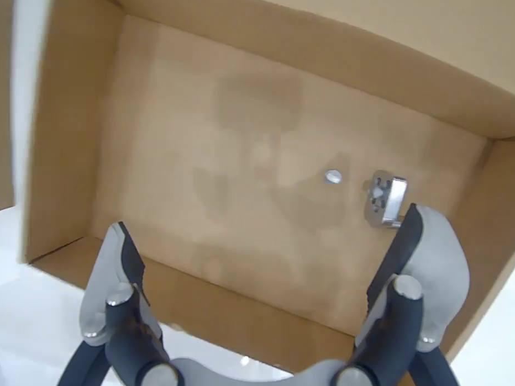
Input: Measure how far the small disc at [332, 176] and the metal bracket at [385, 198] are from each other.
(a) 92 mm
(b) 42 mm
Output: b
Input: What size is the metal bracket at [385, 198] along its longest edge?
(a) 77 mm
(b) 22 mm
(c) 41 mm
Output: c
